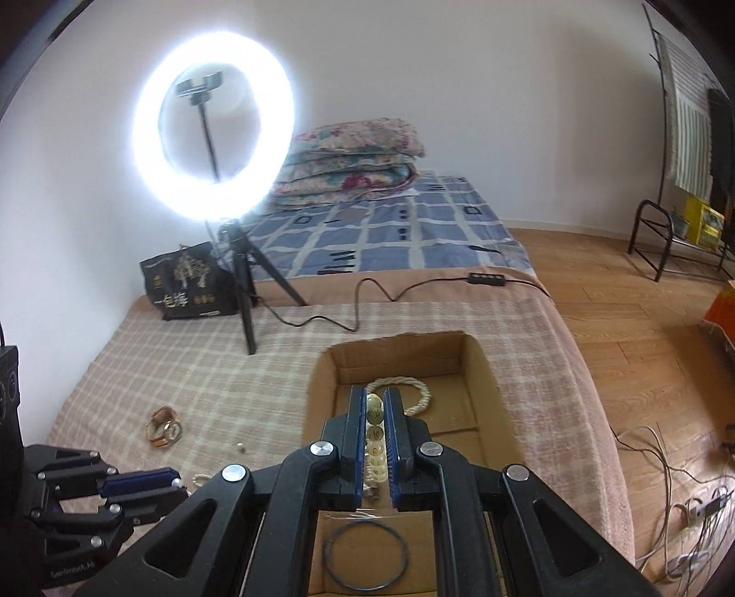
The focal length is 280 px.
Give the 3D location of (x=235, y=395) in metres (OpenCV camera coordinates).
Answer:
(-0.182, 0.104, 0.343)

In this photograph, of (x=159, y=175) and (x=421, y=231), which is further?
(x=421, y=231)

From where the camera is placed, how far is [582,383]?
0.291m

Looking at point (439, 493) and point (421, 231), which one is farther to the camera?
point (421, 231)

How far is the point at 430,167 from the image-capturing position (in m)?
1.334

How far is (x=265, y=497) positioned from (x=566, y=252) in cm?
158.9

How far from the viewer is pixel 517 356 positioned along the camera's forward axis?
0.331 m

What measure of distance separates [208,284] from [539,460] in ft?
1.868

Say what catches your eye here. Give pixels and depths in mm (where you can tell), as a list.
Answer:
- wooden floor [643,345]
- box [322,381]: 291 mm
- pale green bead bracelet [375,411]

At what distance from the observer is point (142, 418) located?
1.030ft

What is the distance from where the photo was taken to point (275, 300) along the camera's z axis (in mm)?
518

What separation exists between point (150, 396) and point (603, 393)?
3.436 ft

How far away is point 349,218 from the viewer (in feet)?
2.898

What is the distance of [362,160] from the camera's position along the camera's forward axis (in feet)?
3.041

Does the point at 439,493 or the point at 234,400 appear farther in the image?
the point at 234,400

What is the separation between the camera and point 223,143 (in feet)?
2.932

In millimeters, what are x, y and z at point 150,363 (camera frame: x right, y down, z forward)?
(-415, 84, 413)

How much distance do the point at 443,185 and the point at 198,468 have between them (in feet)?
4.266
